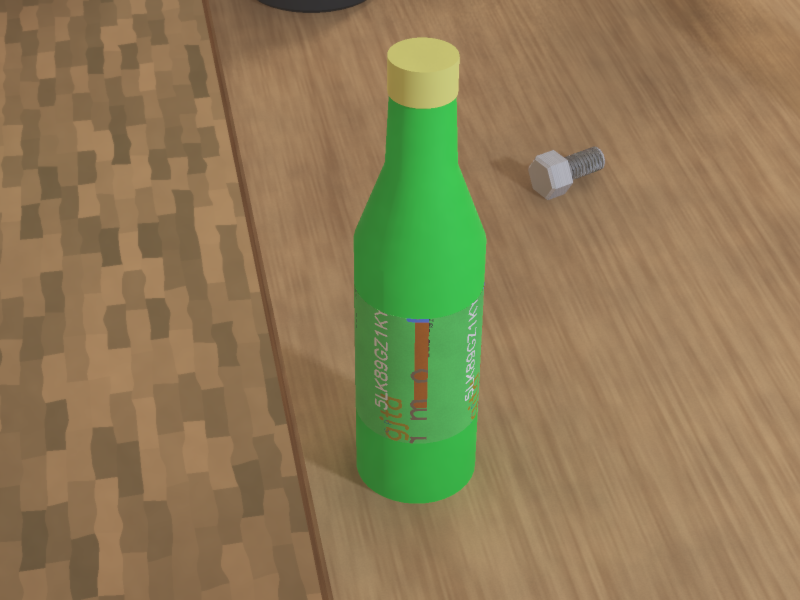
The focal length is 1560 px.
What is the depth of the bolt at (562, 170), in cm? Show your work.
Real size ≈ 5.0 cm
Opposite edges: (531, 182), (603, 155)
Size in pixels = sqrt((603 - 531)^2 + (182 - 155)^2) = 77 px
Distance = focal length * real size / size in pixels = 1560 * 5.0 / 77 = 101.3 cm
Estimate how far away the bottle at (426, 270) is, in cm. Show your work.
Real size ≈ 5.8 cm
Opposite edges: (354, 270), (484, 270)
Size in pixels = 484 - 354 = 130 px
Distance = focal length * real size / size in pixels = 1560 * 5.8 / 130 = 69.6 cm
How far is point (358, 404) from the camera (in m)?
0.750
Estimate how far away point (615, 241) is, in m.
0.941
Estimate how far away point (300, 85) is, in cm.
108.8
